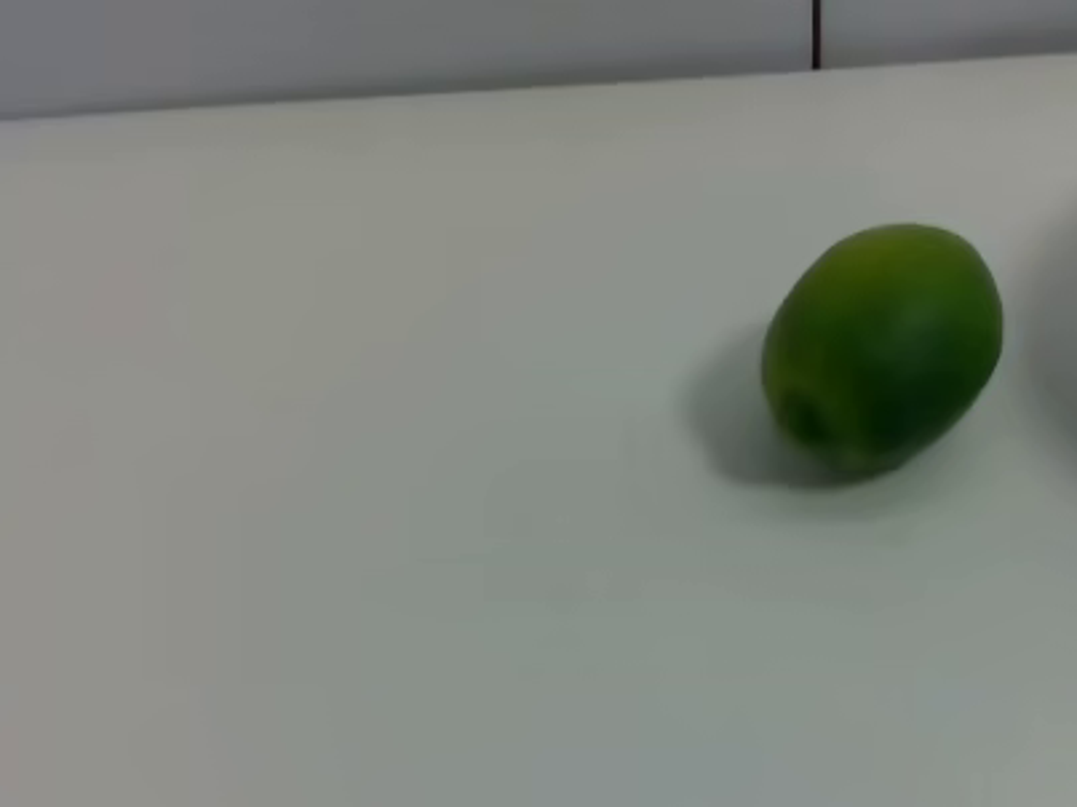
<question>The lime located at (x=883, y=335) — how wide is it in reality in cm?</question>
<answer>Close to 7.4 cm.</answer>
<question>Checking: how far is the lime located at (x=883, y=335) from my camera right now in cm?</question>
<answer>Close to 44.3 cm.</answer>
